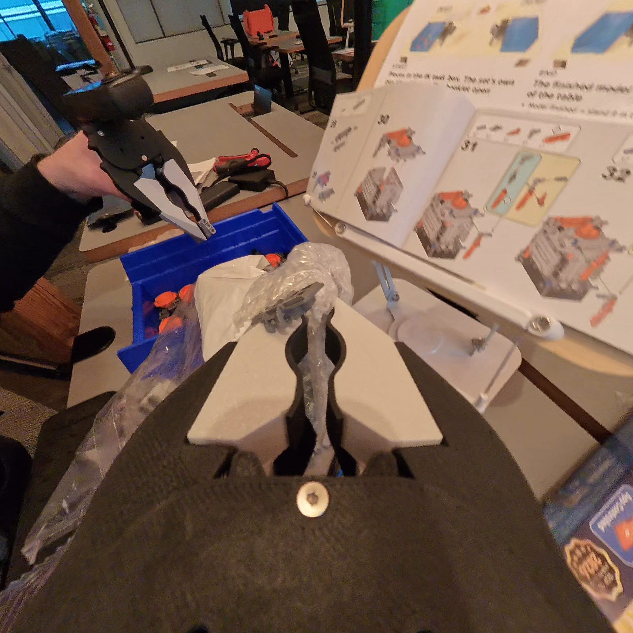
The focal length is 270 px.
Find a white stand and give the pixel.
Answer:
(445, 346)

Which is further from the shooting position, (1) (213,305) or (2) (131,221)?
(2) (131,221)

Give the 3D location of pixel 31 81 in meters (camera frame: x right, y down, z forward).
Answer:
(-1.405, -1.157, 1.308)

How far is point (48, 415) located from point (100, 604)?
5.532 feet

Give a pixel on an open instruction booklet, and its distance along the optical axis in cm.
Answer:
(479, 178), 21.6 cm

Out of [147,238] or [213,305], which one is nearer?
[213,305]

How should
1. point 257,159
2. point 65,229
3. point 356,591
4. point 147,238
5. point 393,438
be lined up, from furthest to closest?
point 257,159 > point 147,238 > point 65,229 > point 393,438 > point 356,591

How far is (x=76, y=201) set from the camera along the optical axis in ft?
1.22

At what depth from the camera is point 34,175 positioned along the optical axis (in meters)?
0.34

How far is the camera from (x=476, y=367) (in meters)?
0.35

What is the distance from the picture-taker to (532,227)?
0.643 feet

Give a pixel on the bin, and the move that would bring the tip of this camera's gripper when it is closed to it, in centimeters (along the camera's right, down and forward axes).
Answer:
[239,233], offset (-14.3, -14.0, 34.1)

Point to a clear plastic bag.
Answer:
[301, 274]

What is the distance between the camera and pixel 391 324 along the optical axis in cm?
40.5

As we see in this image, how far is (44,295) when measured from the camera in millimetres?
617

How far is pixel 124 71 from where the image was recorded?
0.886ft

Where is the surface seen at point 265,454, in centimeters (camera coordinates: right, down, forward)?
(-1.3, 3.6, 7.0)

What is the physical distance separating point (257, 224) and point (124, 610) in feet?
1.69

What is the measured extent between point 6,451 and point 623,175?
66.7 centimetres

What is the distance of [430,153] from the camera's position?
0.746ft

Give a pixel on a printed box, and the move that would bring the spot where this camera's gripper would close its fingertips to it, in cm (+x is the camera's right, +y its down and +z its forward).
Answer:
[596, 534], offset (20.9, 17.8, 4.7)

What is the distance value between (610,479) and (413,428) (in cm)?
29.6
